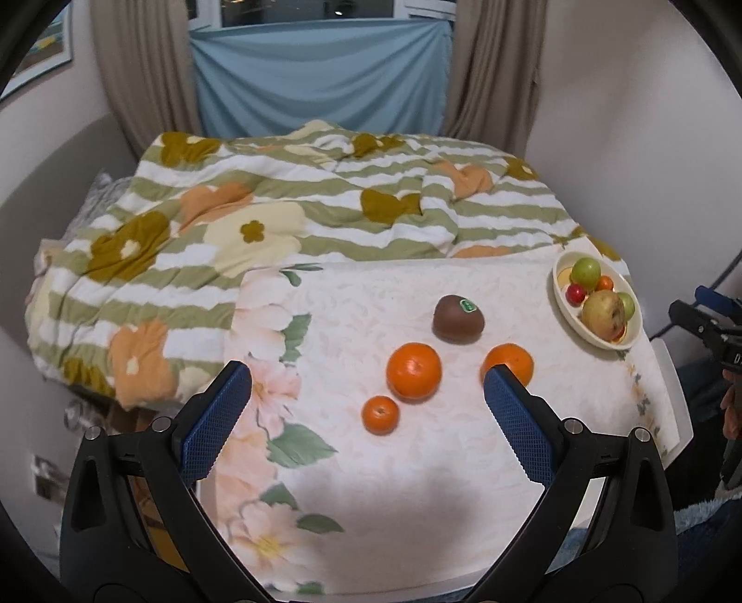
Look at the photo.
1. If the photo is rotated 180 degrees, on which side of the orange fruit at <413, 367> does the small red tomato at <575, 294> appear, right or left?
Left.
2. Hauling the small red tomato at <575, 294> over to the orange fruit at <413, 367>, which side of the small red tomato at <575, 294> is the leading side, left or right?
Left.
